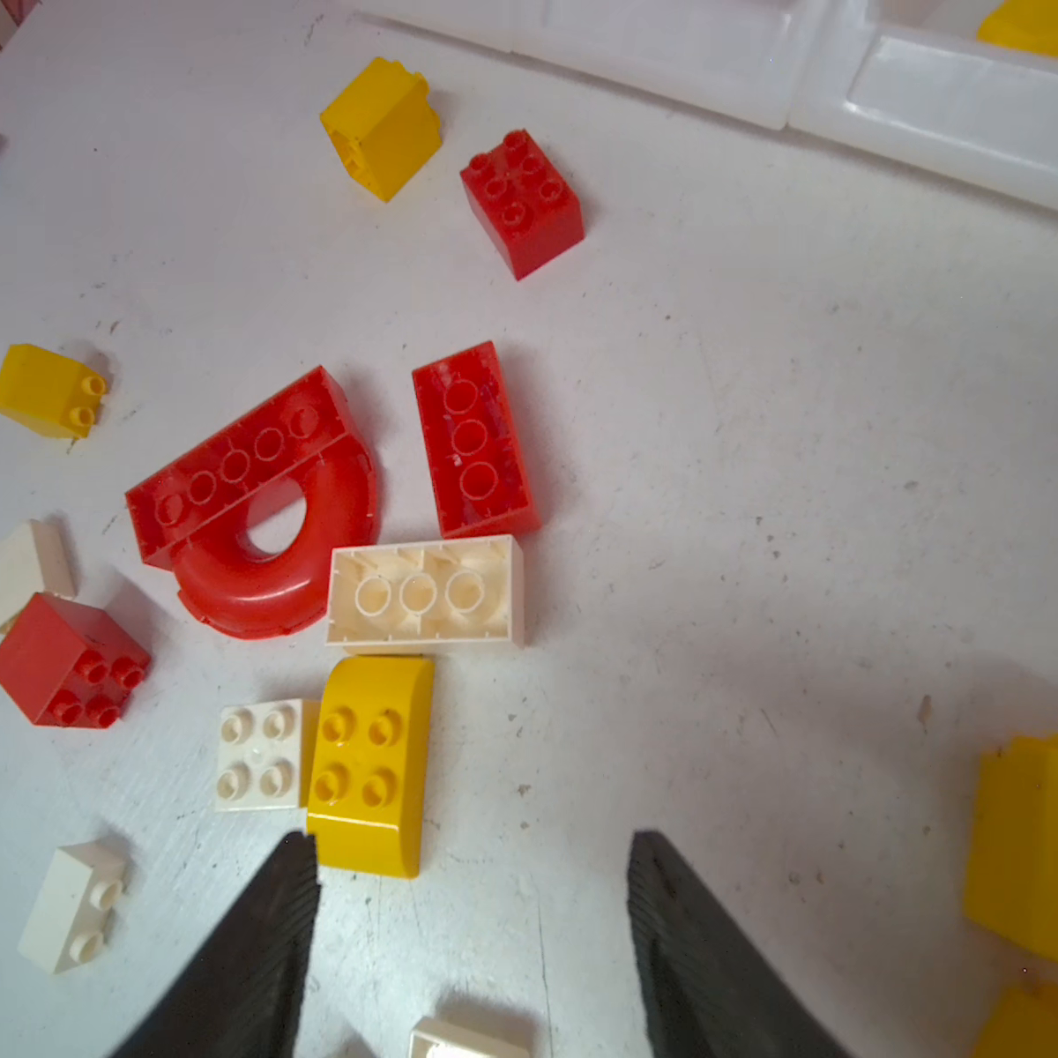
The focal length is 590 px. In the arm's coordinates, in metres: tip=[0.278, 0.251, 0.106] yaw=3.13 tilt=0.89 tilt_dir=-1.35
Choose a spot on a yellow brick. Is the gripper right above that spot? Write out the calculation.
Yellow brick: at (376, 703)
Where the gripper would land: (556, 833)
Gap right in the picture ≈ -0.054 m
Gap up in the picture ≈ 0.035 m
Picture right, in the arm's axes = (cos(yaw), sin(yaw)) = (cos(3.13), sin(3.13)) = (-1.000, 0.012)
Picture up, in the arm's axes = (-sin(yaw), cos(yaw)) = (-0.012, -1.000)
Move = gap right × picture right + gap up × picture up = -0.054 × (-1.000, 0.012) + 0.035 × (-0.012, -1.000) = (0.054, -0.036) m
Goal = tip + move = (0.278, 0.251) + (0.054, -0.036) = (0.332, 0.215) m
Length of the move = √(0.054² + (-0.036)²) = 0.065 m
Lined up (within 0.02 m)? 0.065 ≥ 0.02, so no
